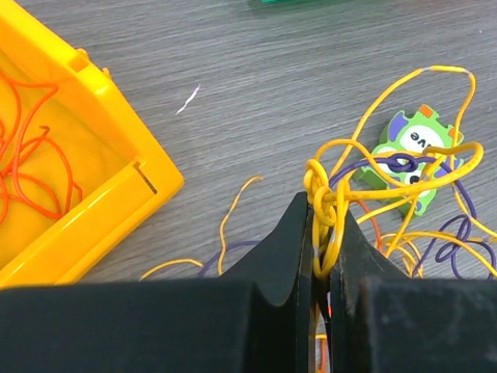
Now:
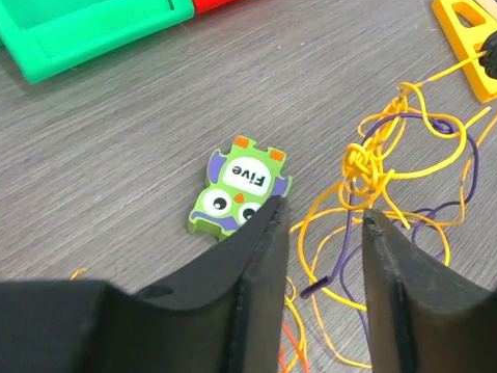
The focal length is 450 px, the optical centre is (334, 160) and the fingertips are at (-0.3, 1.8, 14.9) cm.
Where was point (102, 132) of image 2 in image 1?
[302, 62]
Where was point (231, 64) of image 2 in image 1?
[431, 35]
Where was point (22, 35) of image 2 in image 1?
out of view
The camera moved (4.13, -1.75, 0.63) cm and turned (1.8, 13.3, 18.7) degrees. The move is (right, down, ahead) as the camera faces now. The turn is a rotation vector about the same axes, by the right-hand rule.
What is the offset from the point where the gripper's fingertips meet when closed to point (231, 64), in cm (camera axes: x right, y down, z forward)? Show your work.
Same point in image 1: (431, 35)
Lens distortion: small
With the camera's turn undone = (431, 35) rotated by (-1.8, -13.3, -18.7) degrees = (285, 44)
Shift in x = 285 − 231 = 54 px
Pixels from centre = 285 − 334 = -49 px
Depth = (focal length × move right − pixels from centre × move ahead) / shift = (450 × 4.13 − (-49) × 0.63) / 54 = (1858.5 − (-30.87)) / 54 = 1889.37 / 54 = 35.0 cm
Right of the camera = (x − centre x) × depth / focal length = (231 − 334) × 35.0 / 450 = -8.0 cm
Down from the camera = (y − centre y) × depth / focal length = (64 − 160) × 35.0 / 450 = -7.5 cm
Offset = (right, down, depth) − fingertips = (-8.0, -7.5, 35.0) − (-0.3, 1.8, 14.9) = (-7.7, -9.3, 20.1) cm
Between the fingers? no
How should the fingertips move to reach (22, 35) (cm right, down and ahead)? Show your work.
Same point in image 1: out of view, so can't triangulate
Depth ≈ 25.7 cm
Right of the camera ≈ -18.1 cm
Down from the camera ≈ -7.2 cm
Offset = (right, down, depth) − fingertips = (-18.1, -7.2, 25.7) − (-0.3, 1.8, 14.9) = (-17.8, -9.0, 10.8) cm
Between the fingers? no
